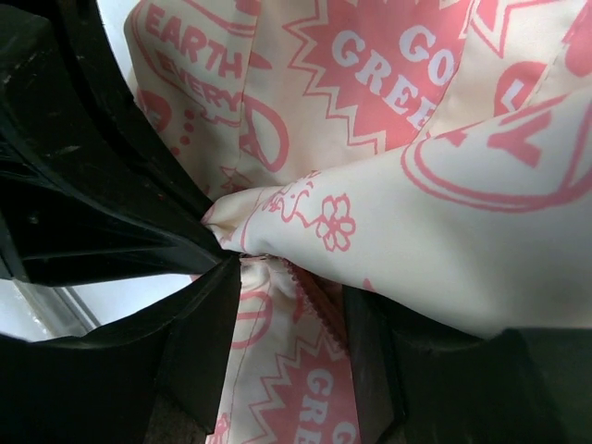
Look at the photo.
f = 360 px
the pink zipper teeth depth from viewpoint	149 millimeters
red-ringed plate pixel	Red-ringed plate not visible
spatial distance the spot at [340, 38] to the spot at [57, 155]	85 millimeters
